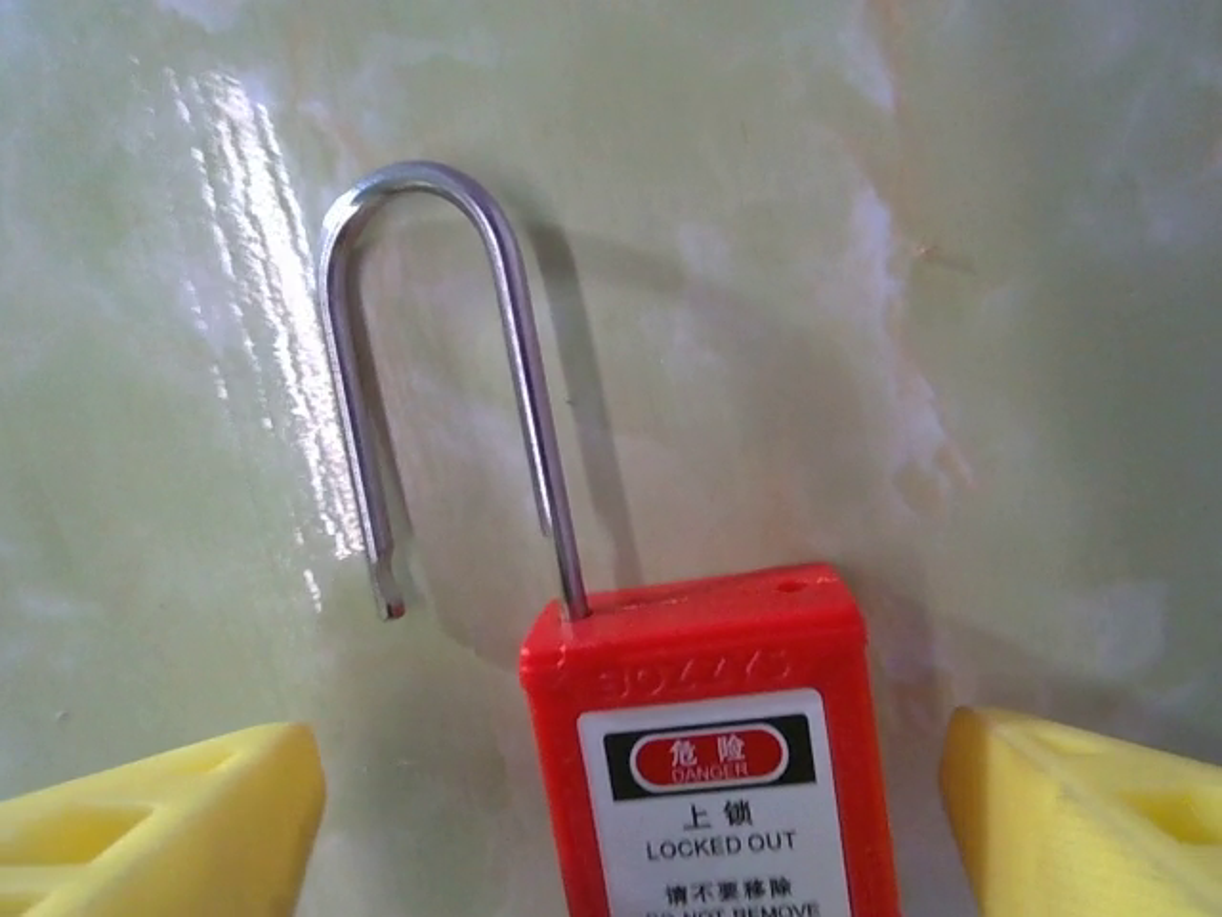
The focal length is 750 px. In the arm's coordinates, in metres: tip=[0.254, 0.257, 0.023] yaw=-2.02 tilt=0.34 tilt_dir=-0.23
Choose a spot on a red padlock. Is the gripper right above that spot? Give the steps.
Red padlock: pixel (707, 767)
Going straight down, the gripper lands at: (630, 751)
Offset right in the picture ~ 0.009 m
Offset up in the picture ~ 0.002 m
Picture right, in the arm's axes = (cos(yaw), sin(yaw)) = (cos(-2.02), sin(-2.02)) = (-0.434, -0.901)
Picture up, in the arm's axes = (-sin(yaw), cos(yaw)) = (0.901, -0.434)
Move = offset right * picture right + offset up * picture up = 0.009 * (-0.434, -0.901) + 0.002 * (0.901, -0.434) = (-0.002, -0.009) m
New position = tip + move = (0.254, 0.257) + (-0.002, -0.009) = (0.252, 0.248) m
Distance to move = sqrt((-0.002)**2 + (-0.009)**2) = 0.009 m
Lined up (within 0.02 m)? 0.009 < 0.02, so yes
